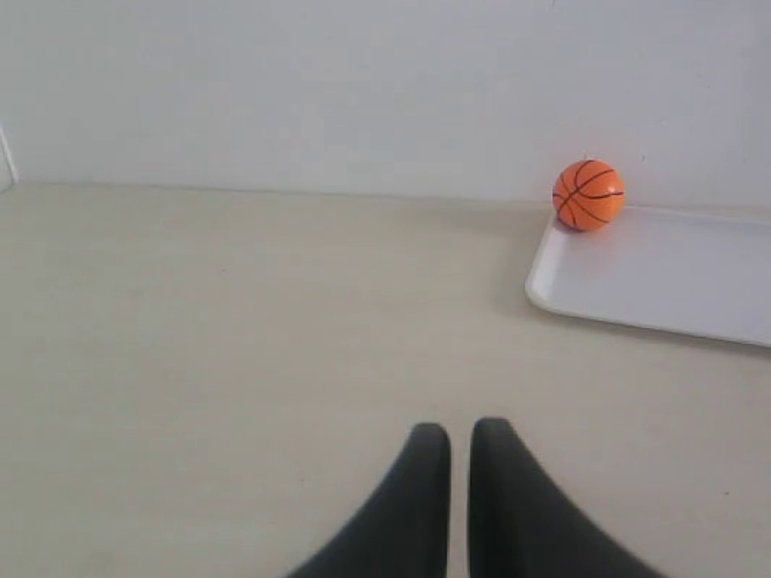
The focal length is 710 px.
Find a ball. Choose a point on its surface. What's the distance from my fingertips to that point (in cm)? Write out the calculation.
Where the fingertips would meet: at (470, 504), depth ≈ 12.0 cm
Ball: at (589, 195), depth ≈ 59.6 cm
Ahead = object depth − fingertip depth = 59.6 − 12.0 = 47.6 cm
Right of the fingertips ≈ 10.6 cm
Down from the fingertips ≈ -13.1 cm
Total distance = √(ahead² + right² + down²) = √(47.6² + 10.6² + (-13.1)²) = 50.5 cm
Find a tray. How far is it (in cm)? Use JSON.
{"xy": [722, 282], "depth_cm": 55.2}
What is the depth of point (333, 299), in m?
0.527
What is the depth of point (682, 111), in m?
0.622
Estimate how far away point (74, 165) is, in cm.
68.6
